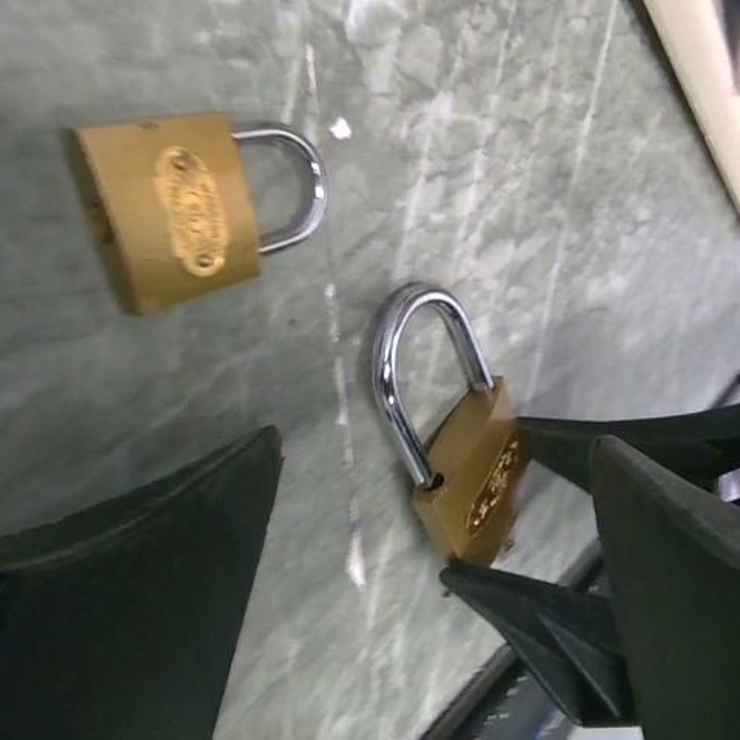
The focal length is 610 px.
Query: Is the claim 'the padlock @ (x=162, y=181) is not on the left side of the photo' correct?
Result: no
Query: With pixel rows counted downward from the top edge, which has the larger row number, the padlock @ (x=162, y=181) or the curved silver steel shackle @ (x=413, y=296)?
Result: the curved silver steel shackle
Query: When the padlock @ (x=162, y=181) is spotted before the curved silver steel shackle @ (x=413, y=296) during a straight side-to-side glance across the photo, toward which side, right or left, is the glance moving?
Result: right
